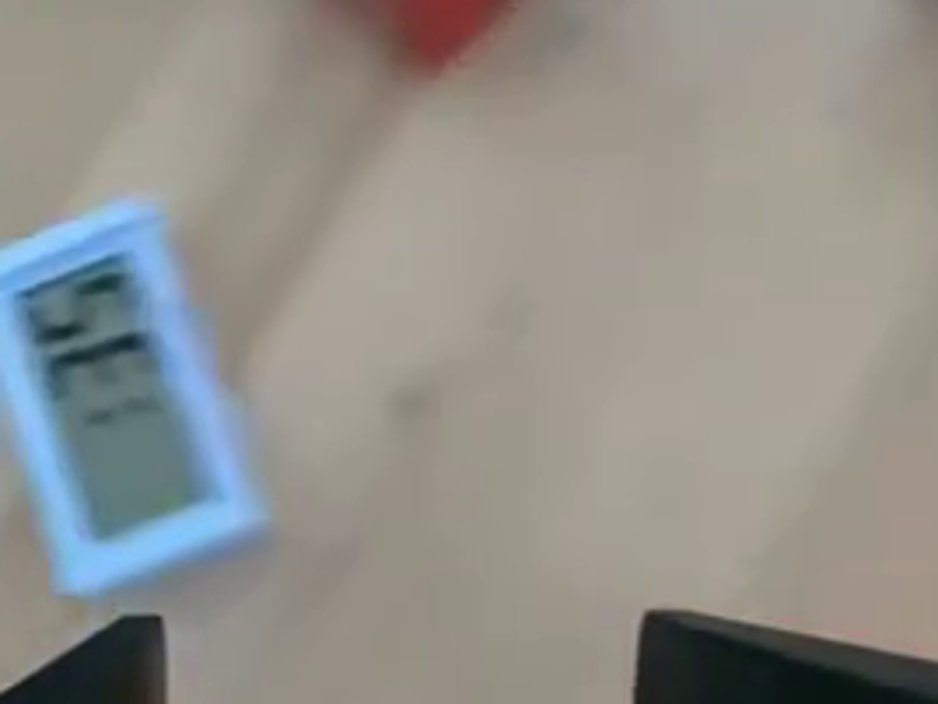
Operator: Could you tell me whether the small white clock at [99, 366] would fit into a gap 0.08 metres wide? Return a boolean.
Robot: True
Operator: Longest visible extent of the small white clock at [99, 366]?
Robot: It measures roughly 0.063 metres.
